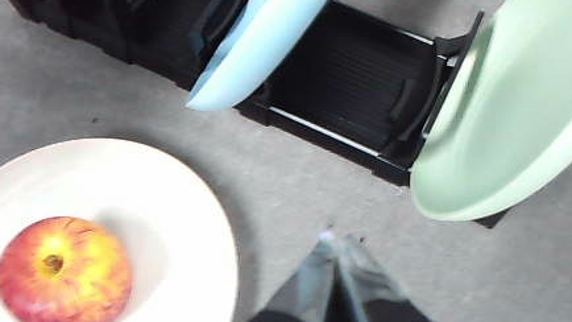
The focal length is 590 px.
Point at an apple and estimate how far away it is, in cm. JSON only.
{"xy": [65, 277], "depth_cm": 33.2}
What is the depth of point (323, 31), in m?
0.467
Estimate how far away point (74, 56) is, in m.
0.463
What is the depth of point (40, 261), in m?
0.337
